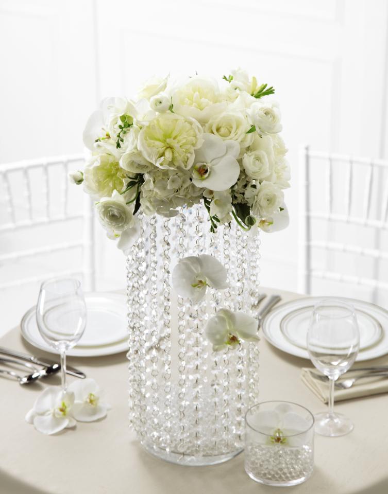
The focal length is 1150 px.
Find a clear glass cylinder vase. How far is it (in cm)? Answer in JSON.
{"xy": [179, 345], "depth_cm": 170.9}
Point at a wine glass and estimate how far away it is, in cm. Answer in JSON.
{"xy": [333, 355], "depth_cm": 171.9}
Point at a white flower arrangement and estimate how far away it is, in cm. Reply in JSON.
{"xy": [187, 154], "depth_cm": 156.5}
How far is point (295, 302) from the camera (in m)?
2.177
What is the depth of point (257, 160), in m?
1.588
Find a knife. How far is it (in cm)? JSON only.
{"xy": [267, 308], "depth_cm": 215.0}
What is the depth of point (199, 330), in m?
1.681
